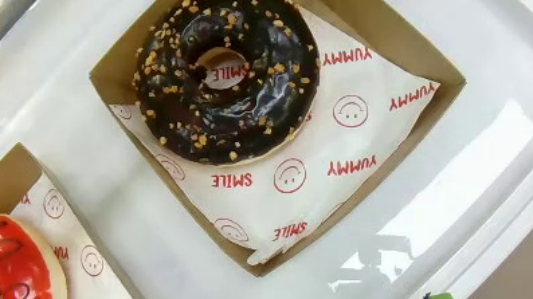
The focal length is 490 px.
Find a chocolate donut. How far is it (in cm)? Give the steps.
Position in the image: (204, 124)
Edge pixels: (139, 96), (317, 51)
Size in pixels = √((317 − 139)² + (96 − 51)²) = 184 px
Physical size ≈ 8.9 cm
Distance from the camera = focal length × physical size ÷ size in pixels = 490 × 8.9 ÷ 184 = 23.7 cm
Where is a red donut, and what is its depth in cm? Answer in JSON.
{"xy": [2, 278], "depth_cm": 24.6}
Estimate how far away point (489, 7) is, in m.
0.221
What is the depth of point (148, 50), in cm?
23.7
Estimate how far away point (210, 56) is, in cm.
23.9
